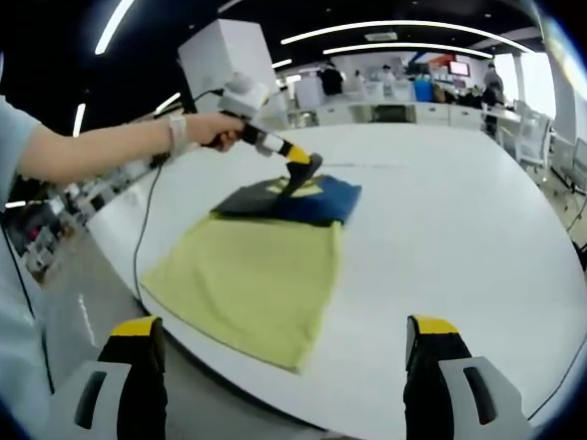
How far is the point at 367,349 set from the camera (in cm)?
18.1

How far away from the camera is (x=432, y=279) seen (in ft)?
0.74

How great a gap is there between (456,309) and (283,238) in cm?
29.5

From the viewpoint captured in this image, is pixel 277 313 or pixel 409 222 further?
pixel 409 222

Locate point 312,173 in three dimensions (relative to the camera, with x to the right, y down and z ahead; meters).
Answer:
(0.037, -0.088, 0.390)

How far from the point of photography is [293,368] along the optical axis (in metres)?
0.18

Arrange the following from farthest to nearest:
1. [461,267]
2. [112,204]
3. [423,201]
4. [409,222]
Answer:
[112,204], [423,201], [409,222], [461,267]

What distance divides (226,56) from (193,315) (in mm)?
3221

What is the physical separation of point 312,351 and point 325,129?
1.08 m

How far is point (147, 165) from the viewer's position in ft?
16.78

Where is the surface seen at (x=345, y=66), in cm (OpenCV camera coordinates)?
(178.7, -509.5, 552.0)

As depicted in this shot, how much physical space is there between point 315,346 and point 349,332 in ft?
0.13

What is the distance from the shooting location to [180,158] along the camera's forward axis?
5.403ft

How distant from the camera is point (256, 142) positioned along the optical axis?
0.32 m

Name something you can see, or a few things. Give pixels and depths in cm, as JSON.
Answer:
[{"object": "shirt", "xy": [253, 276], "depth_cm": 30.9}]

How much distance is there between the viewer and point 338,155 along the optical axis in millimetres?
672

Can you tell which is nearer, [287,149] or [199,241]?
[287,149]

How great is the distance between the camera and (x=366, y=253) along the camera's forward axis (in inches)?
11.66
